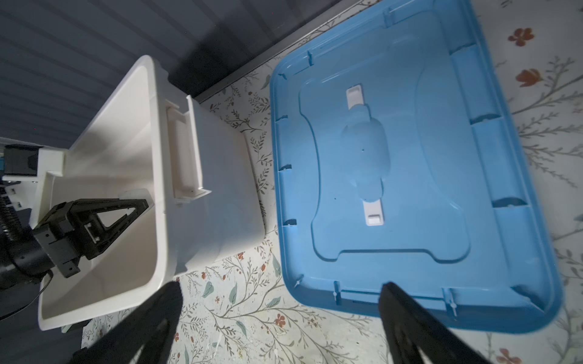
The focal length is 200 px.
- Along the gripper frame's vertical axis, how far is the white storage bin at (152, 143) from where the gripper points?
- The up/down move of the end effector in its own frame that lines it up with the white storage bin at (152, 143) is 2.9 centimetres up.
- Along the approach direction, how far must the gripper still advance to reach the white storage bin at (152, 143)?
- 12.0 centimetres along the approach axis.
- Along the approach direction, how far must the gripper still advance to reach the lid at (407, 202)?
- 12.0 centimetres along the approach axis.
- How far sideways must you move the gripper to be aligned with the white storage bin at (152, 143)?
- 11.4 centimetres left to line up with the white storage bin at (152, 143).
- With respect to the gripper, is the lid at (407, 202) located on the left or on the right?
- Hmm, right.
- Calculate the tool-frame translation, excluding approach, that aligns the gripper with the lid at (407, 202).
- The in-plane displacement from the gripper axis to the lid at (407, 202) amounts to 13.8 centimetres right and 3.3 centimetres down.
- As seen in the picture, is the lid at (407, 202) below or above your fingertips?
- In the picture, the lid at (407, 202) is above the fingertips.
